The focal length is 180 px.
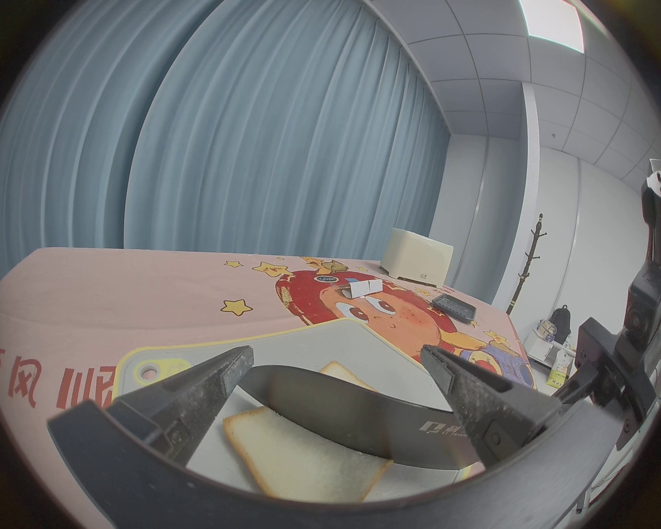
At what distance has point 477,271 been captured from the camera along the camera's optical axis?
6.748ft

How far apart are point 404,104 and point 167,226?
6.874ft

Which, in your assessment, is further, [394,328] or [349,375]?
[394,328]

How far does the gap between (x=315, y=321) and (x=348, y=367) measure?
81 mm

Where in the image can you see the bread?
[303, 461]

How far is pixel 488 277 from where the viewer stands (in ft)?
6.389

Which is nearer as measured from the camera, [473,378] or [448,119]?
[473,378]

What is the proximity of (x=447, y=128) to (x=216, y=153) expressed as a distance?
3.149m

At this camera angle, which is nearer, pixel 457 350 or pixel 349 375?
pixel 349 375

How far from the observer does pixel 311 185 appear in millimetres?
1046

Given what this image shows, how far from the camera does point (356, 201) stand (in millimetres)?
1322

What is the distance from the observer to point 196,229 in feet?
2.395

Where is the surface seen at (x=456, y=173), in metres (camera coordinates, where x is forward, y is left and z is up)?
(2.185, -1.921, 1.360)

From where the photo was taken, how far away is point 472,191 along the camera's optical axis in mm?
2053

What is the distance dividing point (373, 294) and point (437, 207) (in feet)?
9.047

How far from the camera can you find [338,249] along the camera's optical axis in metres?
1.382

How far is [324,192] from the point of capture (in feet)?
3.613

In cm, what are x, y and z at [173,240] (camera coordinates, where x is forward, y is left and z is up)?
(60.6, 66.4, 9.5)
